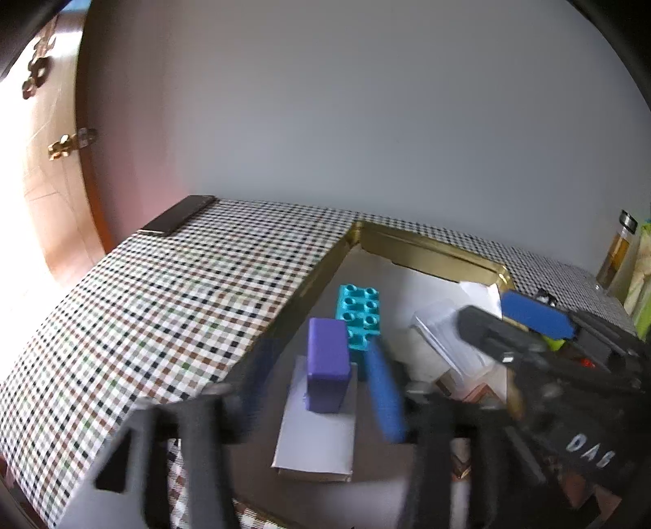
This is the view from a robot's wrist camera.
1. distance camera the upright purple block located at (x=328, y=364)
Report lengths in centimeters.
The upright purple block located at (x=328, y=364) sits about 10.1 cm away.
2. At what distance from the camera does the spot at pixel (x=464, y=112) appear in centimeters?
28.5 cm from the camera.
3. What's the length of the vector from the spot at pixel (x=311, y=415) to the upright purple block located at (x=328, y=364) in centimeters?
Roughly 3.7 cm.
